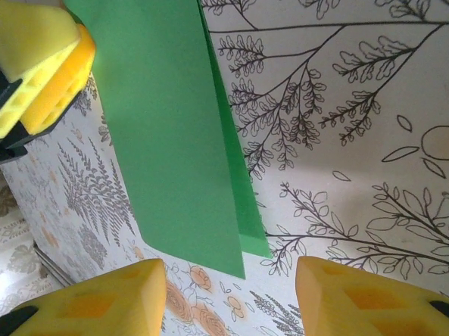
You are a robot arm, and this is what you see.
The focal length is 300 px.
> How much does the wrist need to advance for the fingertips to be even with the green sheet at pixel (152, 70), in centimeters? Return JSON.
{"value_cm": 6.5}
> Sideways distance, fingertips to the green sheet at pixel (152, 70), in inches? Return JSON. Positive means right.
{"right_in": -1.3}
